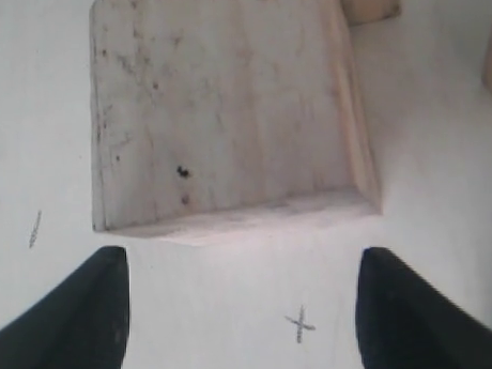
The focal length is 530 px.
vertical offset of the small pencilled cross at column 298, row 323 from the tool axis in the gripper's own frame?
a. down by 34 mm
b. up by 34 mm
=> a. down by 34 mm
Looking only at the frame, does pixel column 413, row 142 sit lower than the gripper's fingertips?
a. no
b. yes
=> a. no
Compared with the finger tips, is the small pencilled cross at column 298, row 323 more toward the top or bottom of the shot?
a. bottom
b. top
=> a. bottom
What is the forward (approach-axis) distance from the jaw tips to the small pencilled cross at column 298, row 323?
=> 26 mm.
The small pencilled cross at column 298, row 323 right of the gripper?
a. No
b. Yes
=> b. Yes
